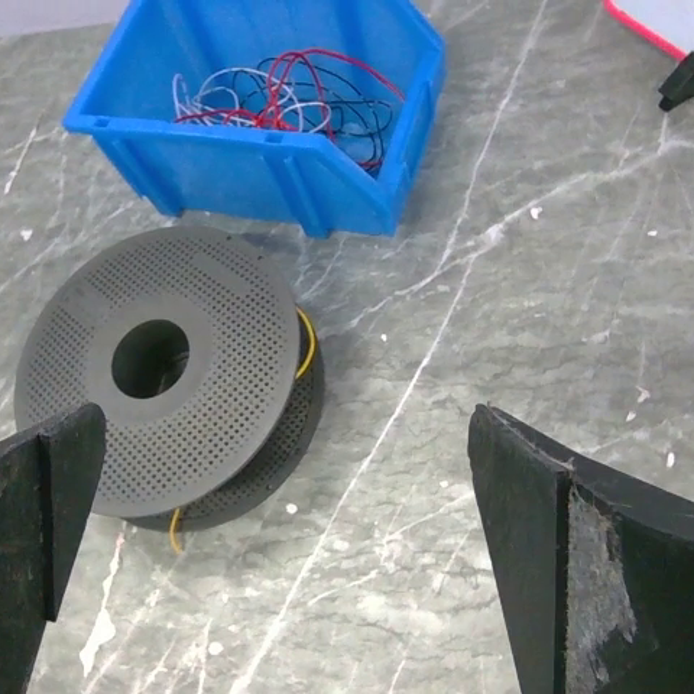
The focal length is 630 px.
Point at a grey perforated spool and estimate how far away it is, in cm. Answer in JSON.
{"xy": [164, 340], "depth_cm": 43.6}
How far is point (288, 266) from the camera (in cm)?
48.3
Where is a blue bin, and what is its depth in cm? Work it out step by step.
Location: (245, 172)
Edges: (64, 118), (433, 118)
Size in the image = 433 - 64 = 369 px
True size: about 26.8 cm
Distance from the camera = focal length * true size / size in the image = 630 * 26.8 / 369 = 45.8 cm
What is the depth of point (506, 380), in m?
0.402
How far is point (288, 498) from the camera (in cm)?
40.9
